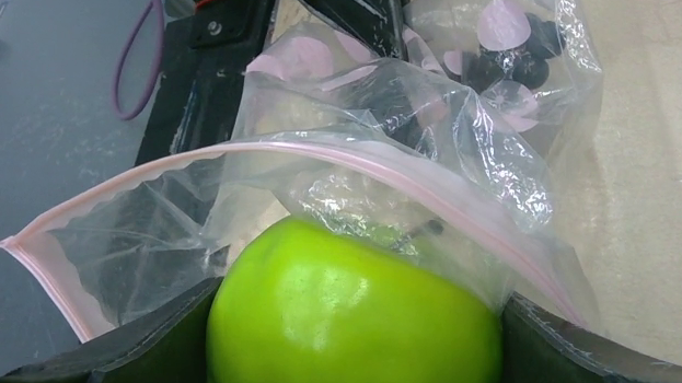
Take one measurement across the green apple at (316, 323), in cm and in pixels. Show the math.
True size ≈ 6.8 cm
Edge pixels: (208, 323), (499, 323)
Size in the image = 499 − 208 = 291 px
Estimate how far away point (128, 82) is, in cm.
49.5
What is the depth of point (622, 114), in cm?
27.8
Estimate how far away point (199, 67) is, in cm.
45.6
